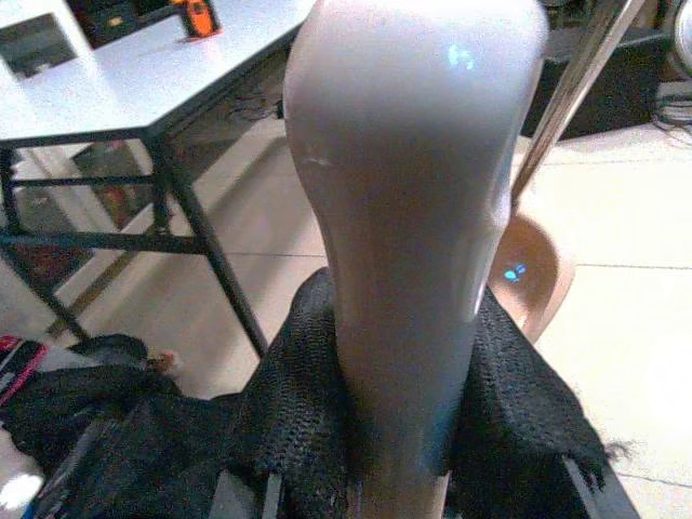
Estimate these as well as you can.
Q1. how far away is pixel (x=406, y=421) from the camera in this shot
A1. Around 6.3cm.

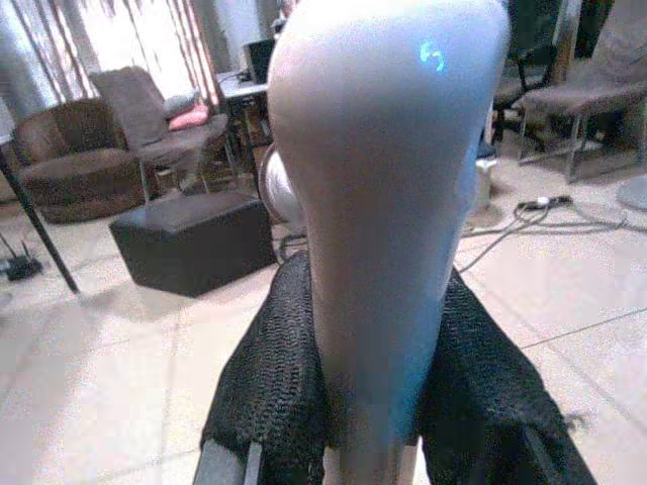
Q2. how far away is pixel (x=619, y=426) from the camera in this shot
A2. Around 84.9cm.

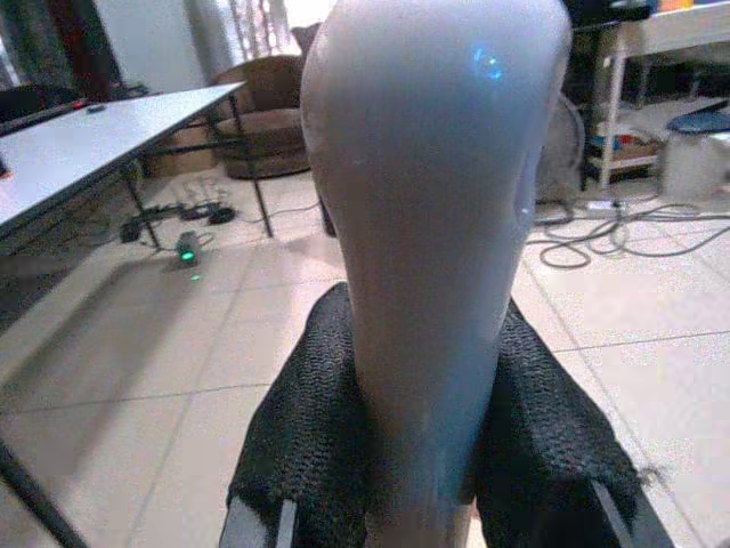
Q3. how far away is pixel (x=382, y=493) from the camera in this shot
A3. Around 6.9cm.

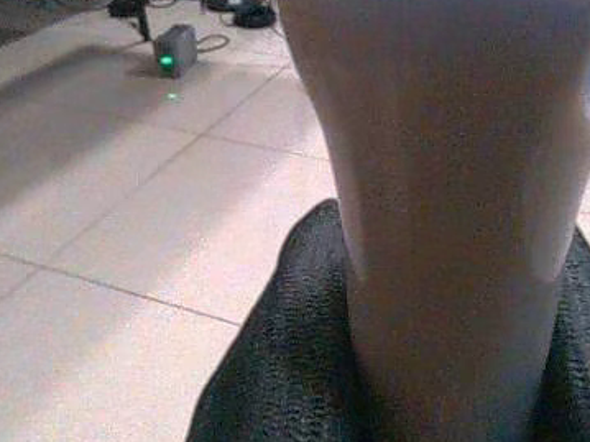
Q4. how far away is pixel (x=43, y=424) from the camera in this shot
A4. Around 90.9cm.

